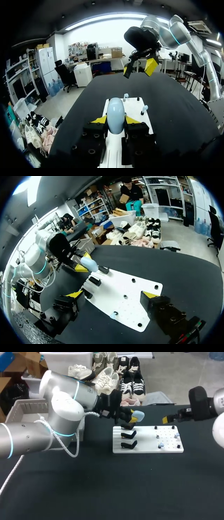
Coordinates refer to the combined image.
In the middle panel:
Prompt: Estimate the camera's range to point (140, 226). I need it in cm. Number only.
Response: 84.3

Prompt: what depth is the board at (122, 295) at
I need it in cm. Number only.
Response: 22.3

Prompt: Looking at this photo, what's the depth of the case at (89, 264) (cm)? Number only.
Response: 18.9

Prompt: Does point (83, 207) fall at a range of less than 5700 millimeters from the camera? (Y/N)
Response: Y

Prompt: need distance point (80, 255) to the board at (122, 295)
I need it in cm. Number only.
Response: 18.6

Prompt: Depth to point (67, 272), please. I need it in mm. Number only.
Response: 458

